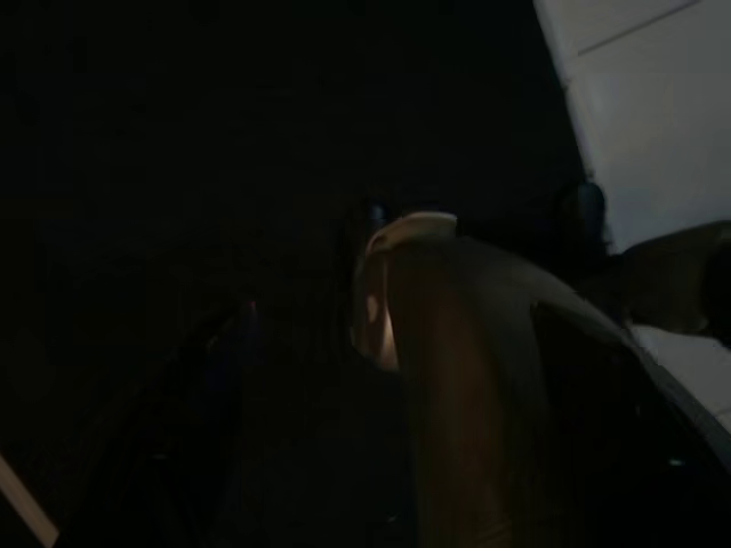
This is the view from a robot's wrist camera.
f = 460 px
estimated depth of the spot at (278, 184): 559 mm
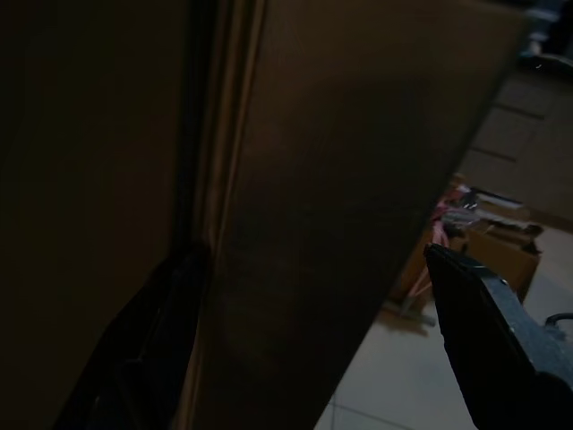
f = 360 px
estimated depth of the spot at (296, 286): 101 mm
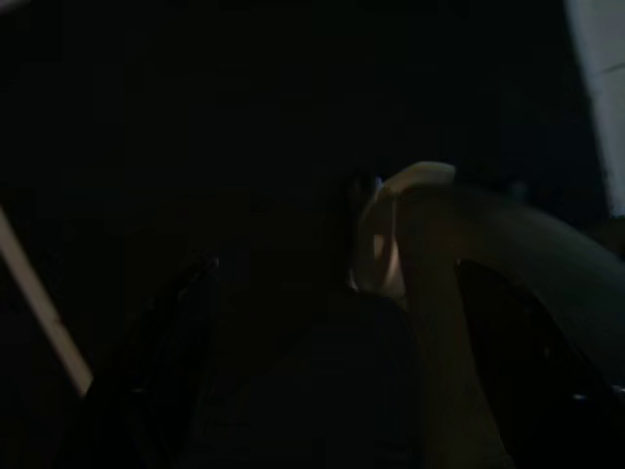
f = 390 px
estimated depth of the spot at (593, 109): 604 mm
